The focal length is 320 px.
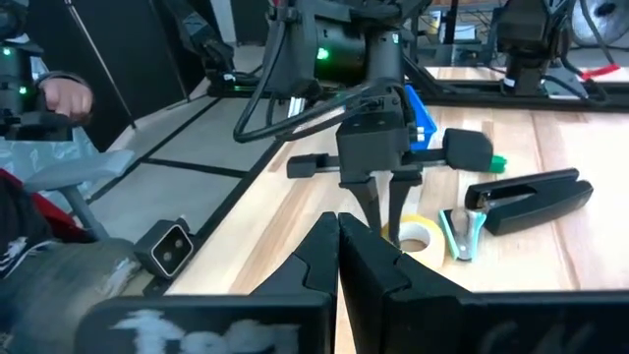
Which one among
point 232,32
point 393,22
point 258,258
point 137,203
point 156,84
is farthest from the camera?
point 232,32

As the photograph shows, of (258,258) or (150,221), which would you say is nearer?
(258,258)

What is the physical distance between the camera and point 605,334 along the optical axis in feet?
0.123

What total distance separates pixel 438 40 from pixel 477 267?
2845mm

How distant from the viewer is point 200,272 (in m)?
0.348

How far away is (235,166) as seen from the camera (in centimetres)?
198.2

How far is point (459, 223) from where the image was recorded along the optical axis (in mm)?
330

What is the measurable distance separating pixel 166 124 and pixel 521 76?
2662 mm

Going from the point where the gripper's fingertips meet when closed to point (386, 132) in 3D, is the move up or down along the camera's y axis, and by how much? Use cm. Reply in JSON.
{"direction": "up", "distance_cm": 5.2}

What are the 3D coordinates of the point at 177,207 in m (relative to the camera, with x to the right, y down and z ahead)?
(-0.732, 0.173, 1.727)

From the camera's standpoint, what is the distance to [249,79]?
73.2 cm

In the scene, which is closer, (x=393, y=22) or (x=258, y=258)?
(x=393, y=22)

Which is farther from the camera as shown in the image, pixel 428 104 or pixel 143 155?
pixel 143 155

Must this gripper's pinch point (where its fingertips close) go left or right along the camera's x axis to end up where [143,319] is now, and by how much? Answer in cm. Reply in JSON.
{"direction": "left", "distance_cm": 2.9}

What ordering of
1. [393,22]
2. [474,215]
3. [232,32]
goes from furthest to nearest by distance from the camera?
[232,32], [474,215], [393,22]

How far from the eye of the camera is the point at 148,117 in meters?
2.803

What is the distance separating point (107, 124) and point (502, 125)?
106.88 inches

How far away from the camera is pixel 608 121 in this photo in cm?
45.9

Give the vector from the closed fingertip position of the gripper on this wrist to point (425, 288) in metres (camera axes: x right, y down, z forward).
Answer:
(0.010, 0.002, -0.050)

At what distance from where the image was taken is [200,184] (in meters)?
1.875

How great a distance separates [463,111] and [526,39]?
13.1 cm

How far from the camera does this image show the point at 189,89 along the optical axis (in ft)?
10.074

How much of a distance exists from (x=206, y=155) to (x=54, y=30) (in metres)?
1.265

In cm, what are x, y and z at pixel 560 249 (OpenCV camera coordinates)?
(24.1, 7.1, 30.8)

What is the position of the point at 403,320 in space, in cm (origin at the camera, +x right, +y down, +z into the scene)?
(1.5, 2.3, 5.2)

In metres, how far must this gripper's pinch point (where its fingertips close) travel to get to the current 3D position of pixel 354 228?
0.018
